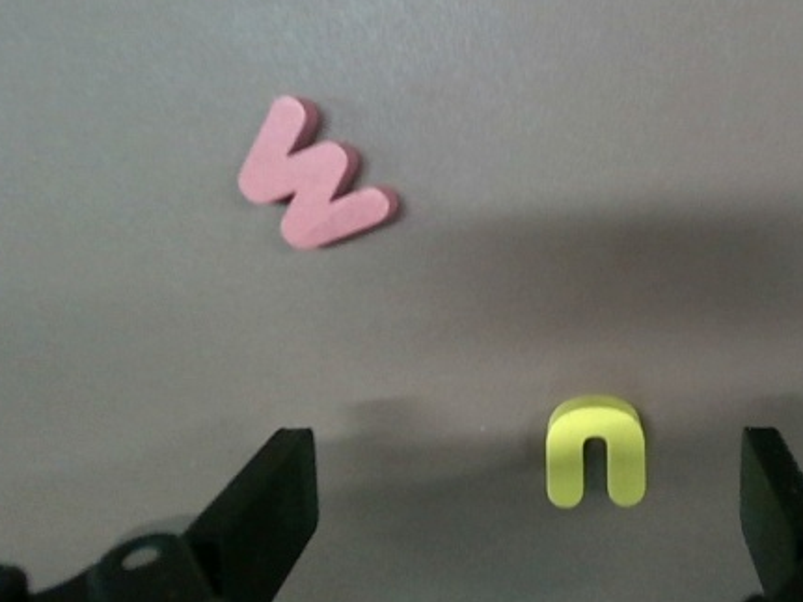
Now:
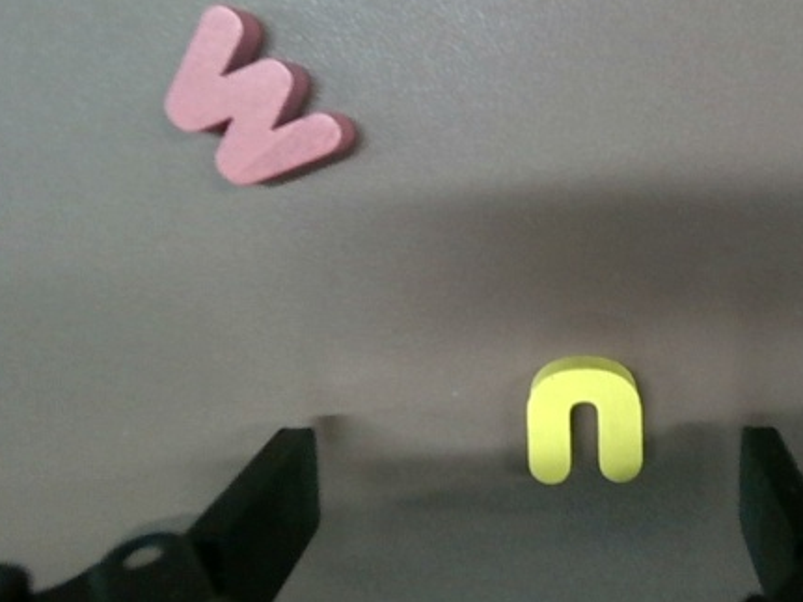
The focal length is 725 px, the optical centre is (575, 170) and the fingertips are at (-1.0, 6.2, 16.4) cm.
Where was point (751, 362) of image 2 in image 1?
[741, 396]
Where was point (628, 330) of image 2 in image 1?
[633, 373]
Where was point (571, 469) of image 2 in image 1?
[583, 495]
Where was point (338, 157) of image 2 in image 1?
[384, 224]
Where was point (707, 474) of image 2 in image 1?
[702, 496]
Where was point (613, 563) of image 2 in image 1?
[619, 578]
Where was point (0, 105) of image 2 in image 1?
[93, 178]
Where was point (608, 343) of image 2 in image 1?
[615, 384]
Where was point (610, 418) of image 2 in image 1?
[617, 450]
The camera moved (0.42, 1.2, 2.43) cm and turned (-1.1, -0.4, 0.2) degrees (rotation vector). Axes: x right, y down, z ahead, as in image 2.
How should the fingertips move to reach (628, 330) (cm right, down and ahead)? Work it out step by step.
In image 1: (633, 373)
Lens distortion: small
Corrected for the turn = (633, 373) rotated by (1.1, 0.4, -0.2) degrees = (638, 358)
Disparity in y = 358 − 330 = 28 px
Pixels from centre = 358 − 170 = 188 px
Depth = (focal length × move down − pixels from centre × move ahead) ÷ disparity = (725 × 1.2 − 188 × 2.43) ÷ 28 = (870 − 456.84) ÷ 28 = 413.16 ÷ 28 = 14.8 cm
Right of the camera = (x − centre x) × depth ÷ focal length = (628 − 575) × 14.8 ÷ 725 = 1.1 cm
Down from the camera = (y − centre y) × depth ÷ focal length = (330 − 170) × 14.8 ÷ 725 = 3.3 cm
Offset = (right, down, depth) − fingertips = (1.1, 3.3, 14.8) − (-1.0, 6.2, 16.4) = (2.1, -2.9, -1.6) cm
Between the fingers? no
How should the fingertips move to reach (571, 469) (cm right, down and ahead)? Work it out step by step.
In image 1: (583, 495)
Lens distortion: small
Corrected for the turn = (583, 495) rotated by (1.1, 0.4, -0.2) degrees = (589, 478)
Disparity in x = 589 − 571 = 18 px
Pixels from centre = 589 − 575 = 14 px
Depth = (focal length × move right − pixels from centre × move ahead) ÷ disparity = (725 × 0.42 − 14 × 2.43) ÷ 18 = (304.5 − 34.02) ÷ 18 = 270.48 ÷ 18 = 15.0 cm
Right of the camera = (x − centre x) × depth ÷ focal length = (571 − 575) × 15.0 ÷ 725 = -0.1 cm
Down from the camera = (y − centre y) × depth ÷ focal length = (469 − 170) × 15.0 ÷ 725 = 6.2 cm
Offset = (right, down, depth) − fingertips = (-0.1, 6.2, 15.0) − (-1.0, 6.2, 16.4) = (0.9, 0.0, -1.4) cm
Between the fingers? yes
